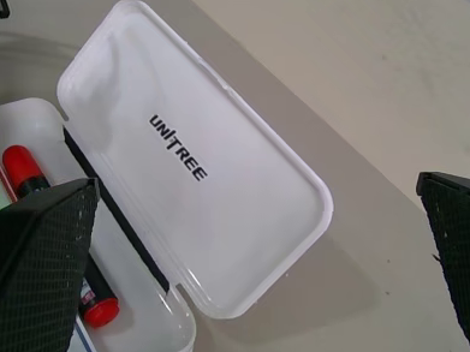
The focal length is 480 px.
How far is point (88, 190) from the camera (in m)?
0.097
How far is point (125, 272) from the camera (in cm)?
26.0
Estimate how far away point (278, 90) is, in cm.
40.8
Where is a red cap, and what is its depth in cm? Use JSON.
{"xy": [101, 312], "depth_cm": 22.6}
